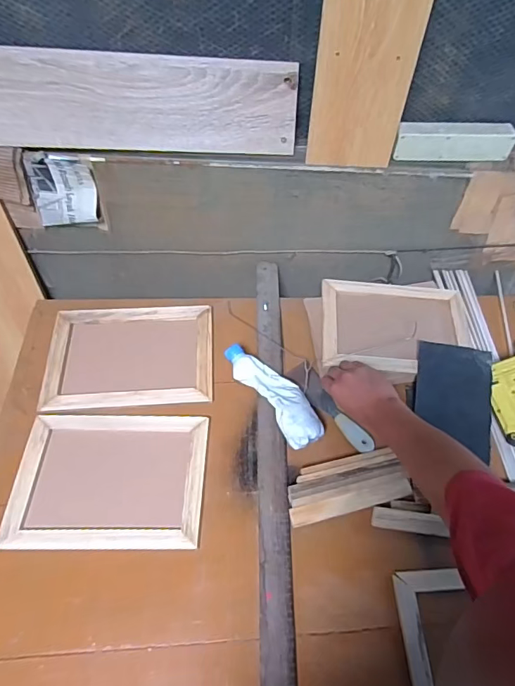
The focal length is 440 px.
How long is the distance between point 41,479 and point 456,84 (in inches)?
37.63

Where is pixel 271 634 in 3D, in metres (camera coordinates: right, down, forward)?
(0.021, 0.397, 0.614)

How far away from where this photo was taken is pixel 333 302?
0.876 metres

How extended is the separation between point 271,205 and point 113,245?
34.2 centimetres

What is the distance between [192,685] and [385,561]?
1.020ft

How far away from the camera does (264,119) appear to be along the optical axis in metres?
0.765

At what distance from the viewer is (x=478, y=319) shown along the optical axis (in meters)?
0.895

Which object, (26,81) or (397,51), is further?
(26,81)

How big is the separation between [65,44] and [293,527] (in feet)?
2.785

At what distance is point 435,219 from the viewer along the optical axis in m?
0.867

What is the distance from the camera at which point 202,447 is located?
750 mm

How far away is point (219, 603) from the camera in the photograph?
0.644 m

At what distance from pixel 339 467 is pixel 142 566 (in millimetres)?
331

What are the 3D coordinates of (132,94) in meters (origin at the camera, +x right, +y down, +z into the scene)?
(-0.208, -0.420, 0.737)

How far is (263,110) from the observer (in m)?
0.754

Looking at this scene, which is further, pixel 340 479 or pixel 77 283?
pixel 77 283

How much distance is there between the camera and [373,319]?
0.864 meters

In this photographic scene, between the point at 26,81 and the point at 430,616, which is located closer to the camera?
the point at 430,616

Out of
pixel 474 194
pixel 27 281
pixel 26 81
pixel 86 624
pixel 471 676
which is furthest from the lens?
pixel 27 281

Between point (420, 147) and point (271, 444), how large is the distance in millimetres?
601

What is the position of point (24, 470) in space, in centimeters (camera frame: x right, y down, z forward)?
(-36.5, 20.0, 72.9)

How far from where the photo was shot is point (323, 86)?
2.252 ft

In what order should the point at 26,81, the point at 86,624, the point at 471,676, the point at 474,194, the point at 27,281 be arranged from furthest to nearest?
1. the point at 27,281
2. the point at 474,194
3. the point at 26,81
4. the point at 86,624
5. the point at 471,676
